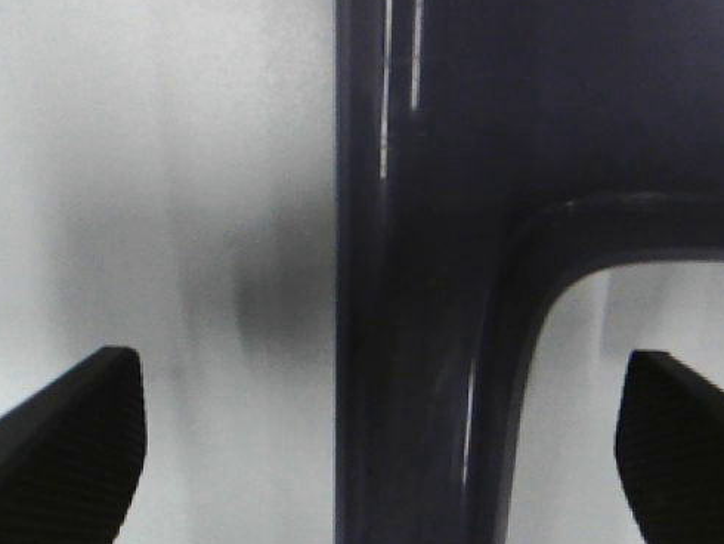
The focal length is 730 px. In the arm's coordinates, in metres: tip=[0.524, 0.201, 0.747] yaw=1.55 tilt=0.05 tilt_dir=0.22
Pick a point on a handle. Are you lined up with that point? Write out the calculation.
Handle: at (411, 333)
Where the gripper would land: (383, 349)
Offset right in the image ≈ 0.005 m
Offset up in the image ≈ 0.003 m
Image right, in the arm's axes = (cos(yaw), sin(yaw)) = (cos(1.55), sin(1.55)) = (0.021, 1.000)
Image up, in the arm's axes = (-sin(yaw), cos(yaw)) = (-1.000, 0.021)
Move = offset right × image right + offset up × image up = 0.005 × (0.021, 1.000) + 0.003 × (-1.000, 0.021) = (-0.003, 0.005) m
Goal = tip + move = (0.524, 0.201) + (-0.003, 0.005) = (0.521, 0.206) m
Length of the move = √((-0.003)² + 0.005²) = 0.006 m
Lined up (within 0.02 m)? 0.006 < 0.02, so yes
